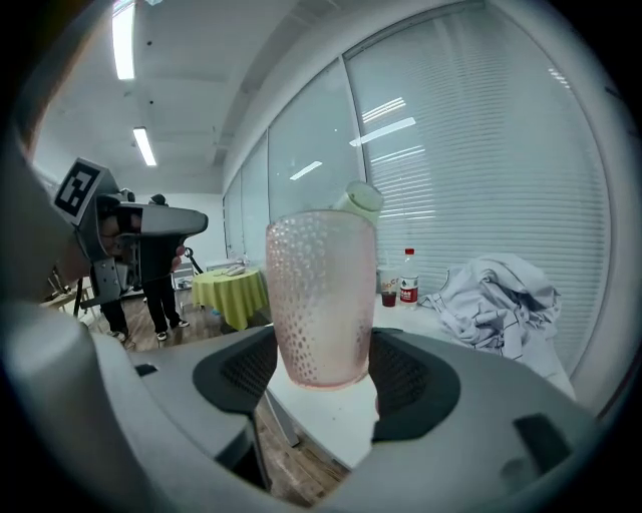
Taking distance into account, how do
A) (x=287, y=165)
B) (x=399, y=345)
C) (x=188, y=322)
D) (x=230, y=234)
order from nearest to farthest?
(x=399, y=345), (x=287, y=165), (x=188, y=322), (x=230, y=234)

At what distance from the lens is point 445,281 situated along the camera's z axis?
0.437 m

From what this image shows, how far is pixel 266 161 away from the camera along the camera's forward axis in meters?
1.431

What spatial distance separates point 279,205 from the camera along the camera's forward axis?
4.261ft

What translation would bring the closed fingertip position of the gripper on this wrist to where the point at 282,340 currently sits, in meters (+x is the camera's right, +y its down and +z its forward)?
(-0.016, -0.002, -0.026)

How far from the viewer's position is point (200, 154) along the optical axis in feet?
8.556

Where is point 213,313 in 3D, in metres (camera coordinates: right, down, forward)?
(-1.745, 0.964, 2.029)

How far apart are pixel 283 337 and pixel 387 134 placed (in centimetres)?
82.9

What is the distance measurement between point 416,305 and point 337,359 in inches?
22.03

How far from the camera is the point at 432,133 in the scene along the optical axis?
1.390 ft

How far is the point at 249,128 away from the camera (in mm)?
1772

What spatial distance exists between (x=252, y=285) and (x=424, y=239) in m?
1.601

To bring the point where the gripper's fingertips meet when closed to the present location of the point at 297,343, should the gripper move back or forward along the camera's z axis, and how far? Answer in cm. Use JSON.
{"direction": "back", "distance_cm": 3.2}

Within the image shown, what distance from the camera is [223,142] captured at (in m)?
2.518

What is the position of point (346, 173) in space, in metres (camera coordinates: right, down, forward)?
(0.132, -0.426, 0.750)

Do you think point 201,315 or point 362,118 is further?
point 201,315

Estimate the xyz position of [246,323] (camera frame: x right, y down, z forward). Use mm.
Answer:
(-787, 730, 1397)

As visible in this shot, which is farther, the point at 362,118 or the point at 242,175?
the point at 242,175

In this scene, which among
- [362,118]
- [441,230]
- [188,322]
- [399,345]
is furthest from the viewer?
[188,322]

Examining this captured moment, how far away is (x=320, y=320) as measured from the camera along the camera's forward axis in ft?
0.236

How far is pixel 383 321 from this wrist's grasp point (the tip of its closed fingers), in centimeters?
43.6

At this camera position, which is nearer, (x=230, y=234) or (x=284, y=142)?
(x=284, y=142)

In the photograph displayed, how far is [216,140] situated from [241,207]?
187.8 centimetres

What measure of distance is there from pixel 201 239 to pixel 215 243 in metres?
0.368

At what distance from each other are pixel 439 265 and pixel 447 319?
24.1 cm

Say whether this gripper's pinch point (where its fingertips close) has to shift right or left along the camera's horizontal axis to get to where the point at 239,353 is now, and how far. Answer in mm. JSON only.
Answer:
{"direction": "left", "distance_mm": 30}

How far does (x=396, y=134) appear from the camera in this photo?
529 mm
